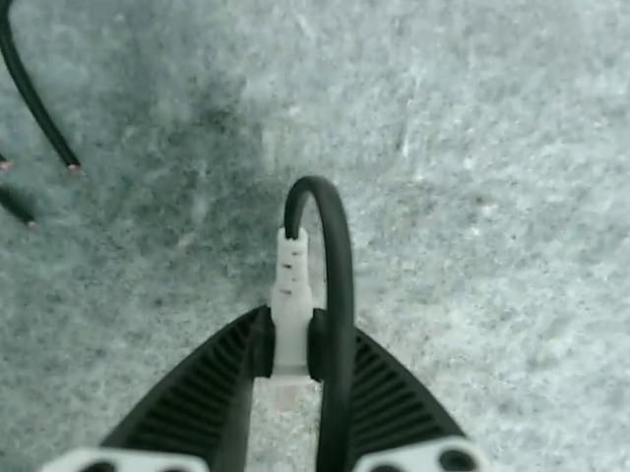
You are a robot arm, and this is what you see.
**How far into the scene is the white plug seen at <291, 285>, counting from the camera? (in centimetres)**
12.0 centimetres

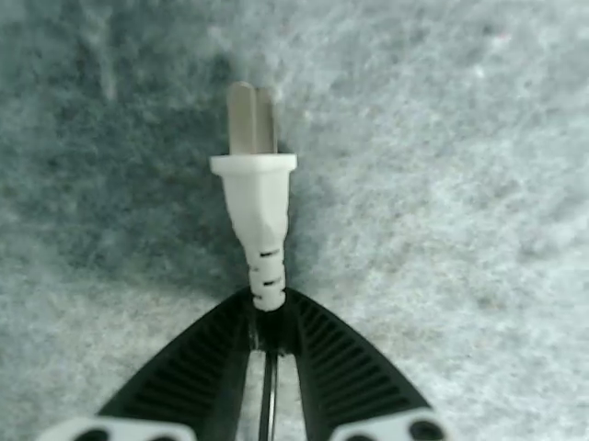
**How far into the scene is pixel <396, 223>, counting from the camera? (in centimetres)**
11.1 centimetres

